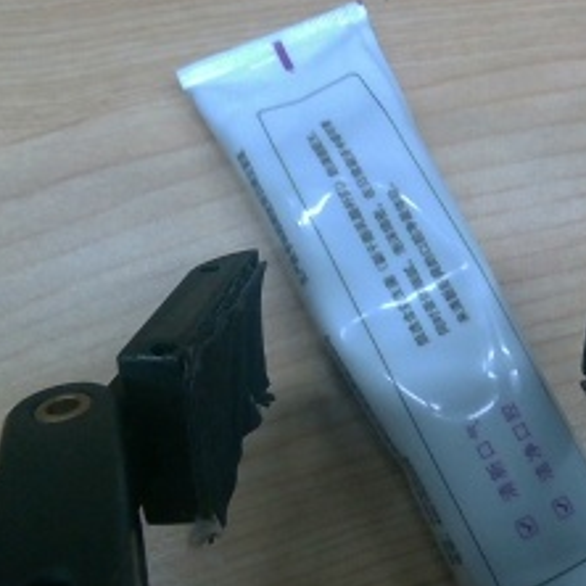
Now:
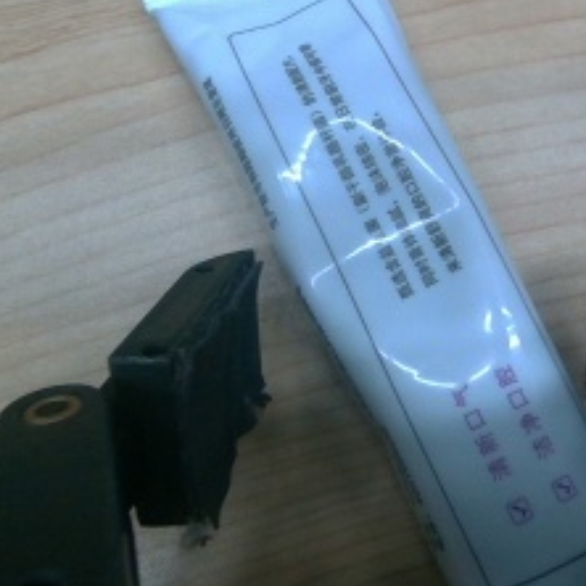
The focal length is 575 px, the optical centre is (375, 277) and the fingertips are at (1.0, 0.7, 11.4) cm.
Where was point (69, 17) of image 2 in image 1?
[109, 91]
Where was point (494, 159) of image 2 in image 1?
[490, 217]
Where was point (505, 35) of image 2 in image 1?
[496, 107]
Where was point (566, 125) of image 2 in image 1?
[551, 186]
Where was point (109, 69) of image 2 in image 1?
[147, 138]
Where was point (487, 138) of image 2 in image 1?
[483, 198]
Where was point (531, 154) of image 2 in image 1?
[522, 212]
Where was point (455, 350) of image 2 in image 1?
[466, 391]
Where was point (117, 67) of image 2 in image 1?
[154, 136]
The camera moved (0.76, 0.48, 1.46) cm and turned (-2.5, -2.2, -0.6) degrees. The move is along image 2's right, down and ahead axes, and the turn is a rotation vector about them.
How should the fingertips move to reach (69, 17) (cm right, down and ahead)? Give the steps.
Match in image 1: (109, 91)
Lens distortion: small
Corrected for the turn = (109, 91) rotated by (2.5, 2.2, 0.6) degrees = (134, 64)
Disparity in x = 134 - 69 = 65 px
Pixels from centre = 134 - 375 = -241 px
Depth = (focal length * move right - pixels from centre * move ahead) / disparity = (575 * 0.76 - (-241) * 1.46) / 65 = (437 - (-351.86)) / 65 = 788.86 / 65 = 12.1 cm
Right of the camera = (x - centre x) * depth / focal length = (69 - 375) * 12.1 / 575 = -6.4 cm
Down from the camera = (y - centre y) * depth / focal length = (17 - 277) * 12.1 / 575 = -5.5 cm
From the fingertips = (right, down, depth) - fingertips = (-6.4, -5.5, 12.1) - (1.0, 0.7, 11.4) = (-7.4, -6.2, 0.7) cm
Is that point where the fingertips would close? no
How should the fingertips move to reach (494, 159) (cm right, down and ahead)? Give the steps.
Match in image 1: (490, 217)
Lens distortion: small
Corrected for the turn = (490, 217) rotated by (2.5, 2.2, 0.6) degrees = (515, 192)
Disparity in y = 192 - 159 = 33 px
Pixels from centre = 192 - 277 = -85 px
Depth = (focal length * move down - pixels from centre * move ahead) / disparity = (575 * 0.48 - (-85) * 1.46) / 33 = (276 - (-124.1)) / 33 = 400.1 / 33 = 12.1 cm
Right of the camera = (x - centre x) * depth / focal length = (494 - 375) * 12.1 / 575 = 2.5 cm
Down from the camera = (y - centre y) * depth / focal length = (159 - 277) * 12.1 / 575 = -2.5 cm
From the fingertips = (right, down, depth) - fingertips = (2.5, -2.5, 12.1) - (1.0, 0.7, 11.4) = (1.5, -3.2, 0.7) cm
Is that point where the fingertips would close? no
